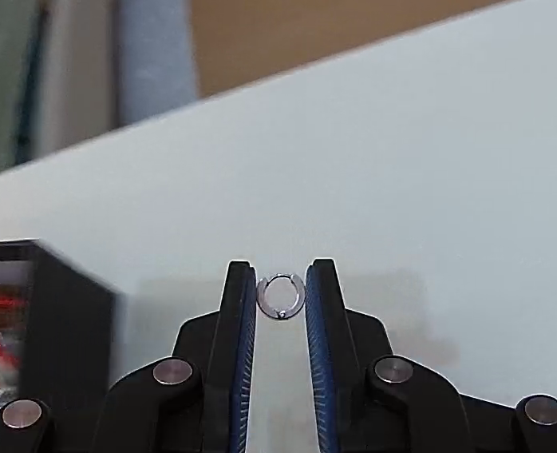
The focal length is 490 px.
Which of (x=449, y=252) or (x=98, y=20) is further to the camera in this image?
(x=98, y=20)

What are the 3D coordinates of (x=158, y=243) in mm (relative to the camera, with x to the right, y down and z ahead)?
(-52, 8, 211)

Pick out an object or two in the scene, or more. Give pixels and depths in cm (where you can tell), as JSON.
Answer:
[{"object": "box", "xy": [73, 322], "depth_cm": 16.9}, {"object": "table", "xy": [507, 176], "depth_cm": 18.1}, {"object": "small silver hoop", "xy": [282, 295]}]

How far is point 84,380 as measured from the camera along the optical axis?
0.171 m

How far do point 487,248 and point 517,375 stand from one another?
49 mm

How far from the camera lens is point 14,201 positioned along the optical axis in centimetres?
24.3

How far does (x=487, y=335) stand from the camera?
0.530 ft

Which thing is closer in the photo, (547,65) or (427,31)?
(547,65)

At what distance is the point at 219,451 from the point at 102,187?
7.33 inches

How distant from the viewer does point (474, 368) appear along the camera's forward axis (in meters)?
0.159

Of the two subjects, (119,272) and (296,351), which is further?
(119,272)

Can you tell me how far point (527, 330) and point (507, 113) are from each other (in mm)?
92

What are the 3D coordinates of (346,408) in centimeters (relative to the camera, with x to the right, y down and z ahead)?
(1.1, 3.1, 7.8)

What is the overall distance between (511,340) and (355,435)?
0.360 feet

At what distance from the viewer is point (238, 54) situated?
857 mm

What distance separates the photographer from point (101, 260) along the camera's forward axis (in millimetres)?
215

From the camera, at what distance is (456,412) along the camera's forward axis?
73 millimetres

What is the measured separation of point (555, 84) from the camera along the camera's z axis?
0.615 ft
